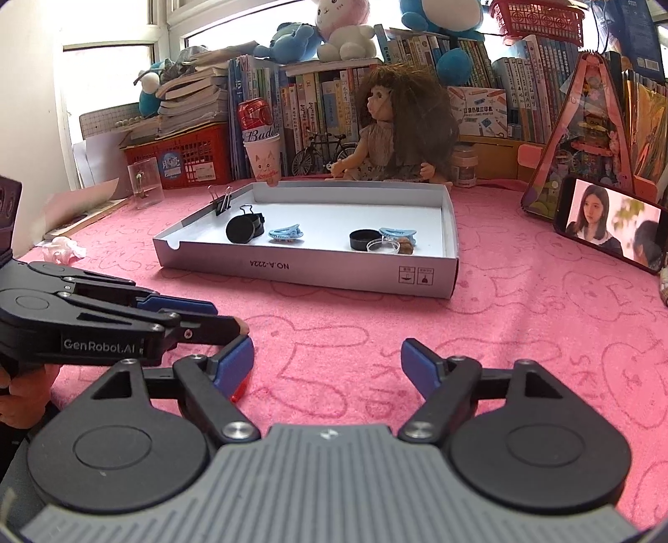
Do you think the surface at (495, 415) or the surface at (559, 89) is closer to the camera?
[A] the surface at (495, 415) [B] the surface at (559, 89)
A

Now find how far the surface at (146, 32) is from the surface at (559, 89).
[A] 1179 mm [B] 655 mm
A

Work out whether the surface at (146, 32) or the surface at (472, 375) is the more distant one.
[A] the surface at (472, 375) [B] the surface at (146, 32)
B

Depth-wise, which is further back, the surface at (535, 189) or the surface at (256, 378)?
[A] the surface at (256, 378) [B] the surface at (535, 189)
B

